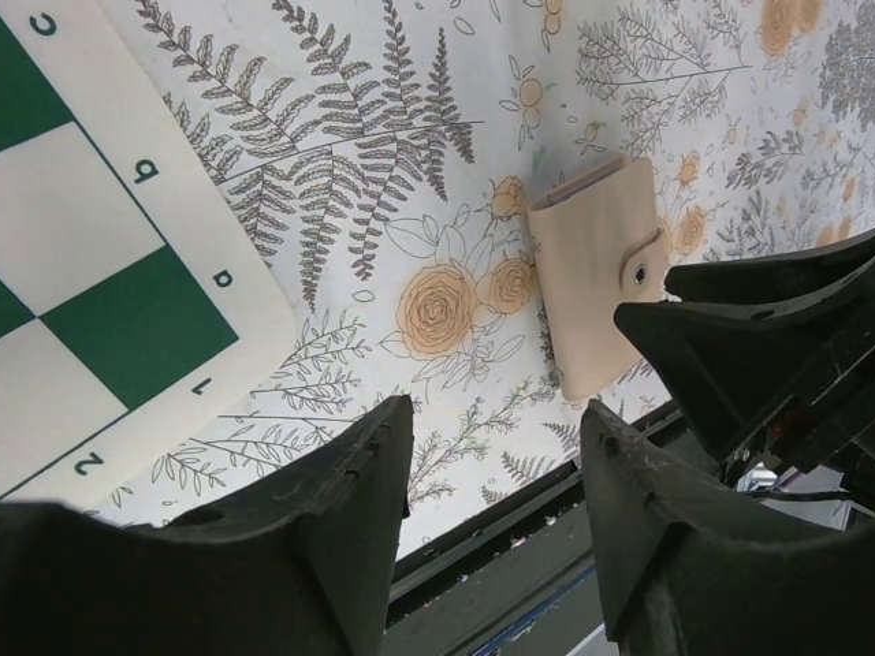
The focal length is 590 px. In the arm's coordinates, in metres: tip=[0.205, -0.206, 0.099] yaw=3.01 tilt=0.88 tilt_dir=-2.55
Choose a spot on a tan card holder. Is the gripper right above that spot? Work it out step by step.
Tan card holder: at (602, 249)
Where the gripper would land: (329, 324)
Offset right in the picture ≈ 0.129 m
Offset up in the picture ≈ 0.014 m
Picture right, in the arm's axes = (cos(yaw), sin(yaw)) = (cos(3.01), sin(3.01)) = (-0.991, 0.131)
Picture up, in the arm's axes = (-sin(yaw), cos(yaw)) = (-0.131, -0.991)
Move = offset right × picture right + offset up × picture up = 0.129 × (-0.991, 0.131) + 0.014 × (-0.131, -0.991) = (-0.130, 0.003) m
Goal = tip + move = (0.205, -0.206) + (-0.130, 0.003) = (0.075, -0.203) m
Distance to move = √((-0.130)² + 0.003²) = 0.130 m
Lined up (within 0.02 m)? 0.130 ≥ 0.02, so no
